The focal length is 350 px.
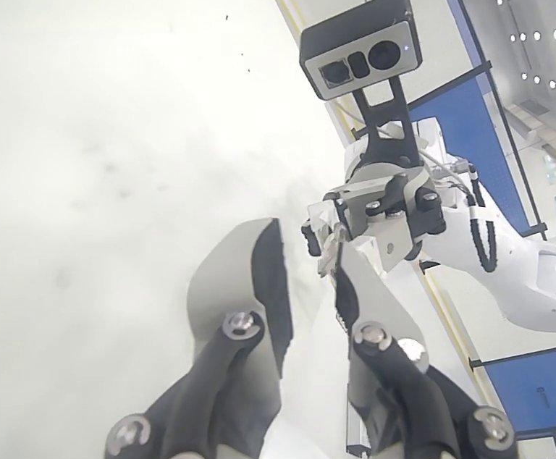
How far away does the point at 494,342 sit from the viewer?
3270 mm

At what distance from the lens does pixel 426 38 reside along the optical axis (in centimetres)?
247.9

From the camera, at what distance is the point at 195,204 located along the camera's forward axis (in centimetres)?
27.4

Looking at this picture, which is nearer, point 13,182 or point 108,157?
point 13,182

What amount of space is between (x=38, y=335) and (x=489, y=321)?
3.900 m

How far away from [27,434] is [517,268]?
0.473 meters

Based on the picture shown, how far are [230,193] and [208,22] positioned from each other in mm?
206

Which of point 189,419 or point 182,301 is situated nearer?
point 189,419

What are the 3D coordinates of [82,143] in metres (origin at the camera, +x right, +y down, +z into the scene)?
(-0.112, -0.049, 0.214)

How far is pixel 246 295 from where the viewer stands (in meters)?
0.093

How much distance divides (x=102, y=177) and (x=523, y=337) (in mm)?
4054

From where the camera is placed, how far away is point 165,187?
25.4cm

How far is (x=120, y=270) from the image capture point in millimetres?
204

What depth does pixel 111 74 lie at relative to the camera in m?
0.250

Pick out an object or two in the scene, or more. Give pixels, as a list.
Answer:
- key (324, 250)

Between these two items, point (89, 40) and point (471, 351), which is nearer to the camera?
point (89, 40)

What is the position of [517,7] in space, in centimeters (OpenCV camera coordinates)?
(463.1, -437.2, 622.6)

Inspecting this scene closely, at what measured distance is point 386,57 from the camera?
201 millimetres
